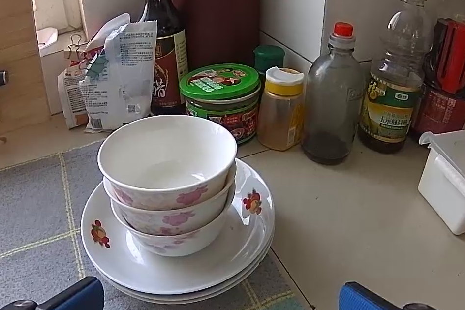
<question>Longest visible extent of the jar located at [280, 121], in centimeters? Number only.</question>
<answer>10.6</answer>
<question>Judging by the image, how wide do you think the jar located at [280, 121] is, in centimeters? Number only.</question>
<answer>5.5</answer>
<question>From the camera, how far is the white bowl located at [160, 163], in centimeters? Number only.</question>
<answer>32.7</answer>
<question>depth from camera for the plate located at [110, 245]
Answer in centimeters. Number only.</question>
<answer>33.2</answer>
